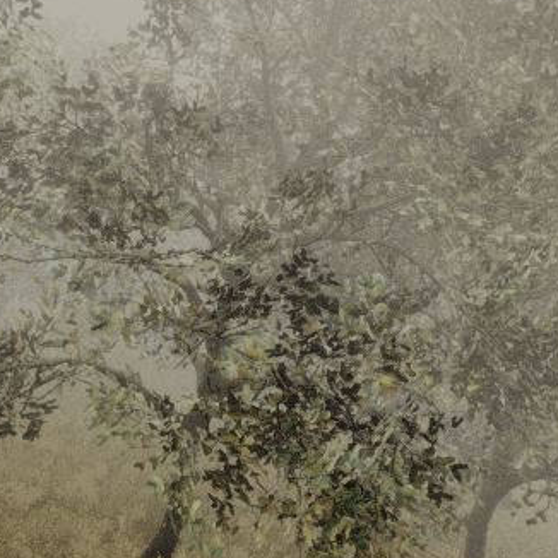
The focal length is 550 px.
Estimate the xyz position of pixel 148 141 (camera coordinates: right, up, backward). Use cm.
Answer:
(-181, 201, -789)

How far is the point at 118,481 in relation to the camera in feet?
39.7

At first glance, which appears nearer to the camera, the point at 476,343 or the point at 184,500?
the point at 184,500

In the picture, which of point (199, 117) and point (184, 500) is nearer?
point (184, 500)

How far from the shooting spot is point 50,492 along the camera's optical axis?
11.2m

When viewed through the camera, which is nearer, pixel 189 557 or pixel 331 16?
pixel 189 557

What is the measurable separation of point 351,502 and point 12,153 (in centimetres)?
632

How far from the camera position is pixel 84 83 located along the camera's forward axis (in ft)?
39.3

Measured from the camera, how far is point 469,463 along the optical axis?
32.6 ft

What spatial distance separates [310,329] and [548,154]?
368 centimetres

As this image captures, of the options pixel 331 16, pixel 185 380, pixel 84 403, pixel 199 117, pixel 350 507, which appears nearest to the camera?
pixel 350 507

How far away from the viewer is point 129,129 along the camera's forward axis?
8.38 m

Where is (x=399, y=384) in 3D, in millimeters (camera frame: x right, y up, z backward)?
(1839, -1493, -8285)

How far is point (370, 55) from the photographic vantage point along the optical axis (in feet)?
28.3

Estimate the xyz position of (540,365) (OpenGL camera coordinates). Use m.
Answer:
(4.17, -1.33, -8.49)

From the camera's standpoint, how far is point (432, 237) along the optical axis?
32.6ft

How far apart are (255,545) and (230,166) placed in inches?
274

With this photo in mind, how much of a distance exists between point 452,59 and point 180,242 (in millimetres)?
22327

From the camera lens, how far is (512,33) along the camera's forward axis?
20.0ft

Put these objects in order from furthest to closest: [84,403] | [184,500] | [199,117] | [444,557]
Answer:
[84,403] → [444,557] → [199,117] → [184,500]

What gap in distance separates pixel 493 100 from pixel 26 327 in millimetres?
7173

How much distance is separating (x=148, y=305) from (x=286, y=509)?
249cm

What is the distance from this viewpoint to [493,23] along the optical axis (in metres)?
7.35
